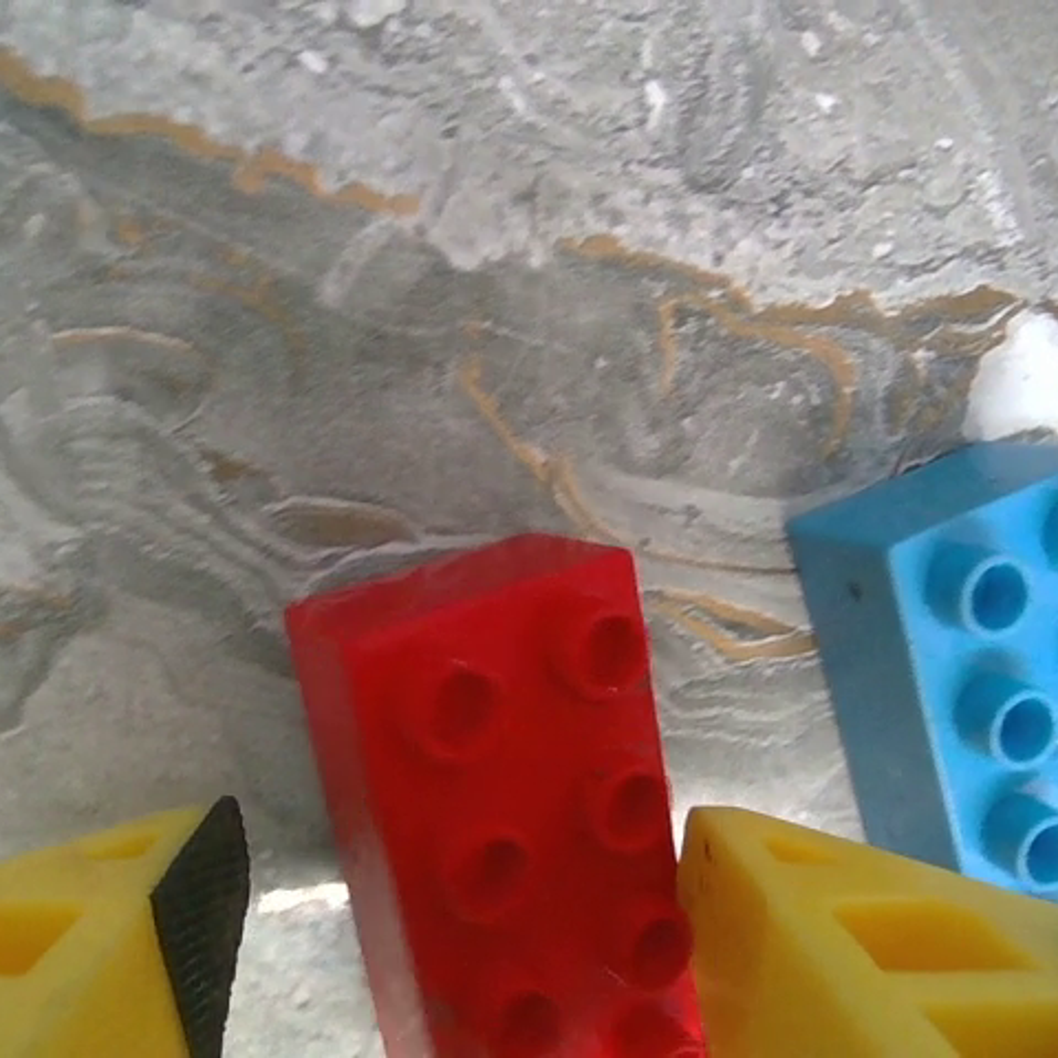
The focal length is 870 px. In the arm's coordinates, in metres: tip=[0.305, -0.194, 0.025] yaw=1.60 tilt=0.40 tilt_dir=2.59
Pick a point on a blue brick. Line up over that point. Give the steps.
Blue brick: pixel (973, 583)
Spot straight below the gripper: (454, 855)
Error right in the image ≈ 0.054 m
Error up in the image ≈ 0.028 m
Image right, in the arm's axes = (cos(yaw), sin(yaw)) = (cos(1.60), sin(1.60)) = (-0.029, 1.000)
Image up, in the arm's axes = (-sin(yaw), cos(yaw)) = (-1.000, -0.029)
Move = error right × image right + error up × image up = 0.054 × (-0.029, 1.000) + 0.028 × (-1.000, -0.029) = (-0.030, 0.053) m
Goal = tip + move = (0.305, -0.194) + (-0.030, 0.053) = (0.275, -0.141) m
Distance to move = √((-0.030)² + 0.053²) = 0.061 m
Lined up already (within 0.02 m)? 0.061 ≥ 0.02, so no
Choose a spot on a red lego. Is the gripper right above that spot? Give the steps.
Red lego: pixel (479, 684)
Spot straight below the gripper: (454, 855)
Error right in the image ≈ 0.000 m
Error up in the image ≈ 0.022 m
Image right, in the arm's axes = (cos(yaw), sin(yaw)) = (cos(1.60), sin(1.60)) = (-0.029, 1.000)
Image up, in the arm's axes = (-sin(yaw), cos(yaw)) = (-1.000, -0.029)
Move = error right × image right + error up × image up = 0.000 × (-0.029, 1.000) + 0.022 × (-1.000, -0.029) = (-0.022, -0.001) m
Goal = tip + move = (0.305, -0.194) + (-0.022, -0.001) = (0.283, -0.195) m
Distance to move = √((-0.022)² + (-0.001)²) = 0.022 m
Lined up (within 0.02 m)? 0.022 ≥ 0.02, so no
